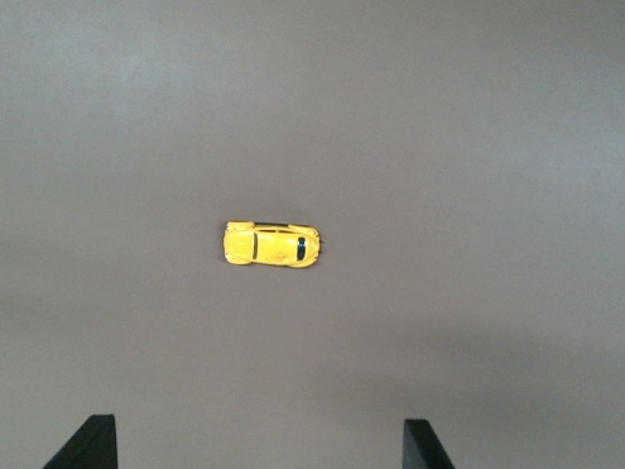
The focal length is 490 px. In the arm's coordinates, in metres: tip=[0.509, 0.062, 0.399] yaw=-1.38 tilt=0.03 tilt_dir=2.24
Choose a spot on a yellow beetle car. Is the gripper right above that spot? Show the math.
Yellow beetle car: at (291, 245)
Where the gripper would land: (293, 260)
Offset right in the image ≈ -0.002 m
Offset up in the image ≈ 0.017 m
Image right, in the arm's axes = (cos(yaw), sin(yaw)) = (cos(-1.38), sin(-1.38)) = (0.190, -0.982)
Image up, in the arm's axes = (-sin(yaw), cos(yaw)) = (0.982, 0.190)
Move = offset right × image right + offset up × image up = -0.002 × (0.190, -0.982) + 0.017 × (0.982, 0.190) = (0.016, 0.005) m
New position = tip + move = (0.509, 0.062) + (0.016, 0.005) = (0.525, 0.067) m
Distance to move = √(0.016² + 0.005²) = 0.017 m
Lined up (within 0.02 m)? 0.017 < 0.02, so yes
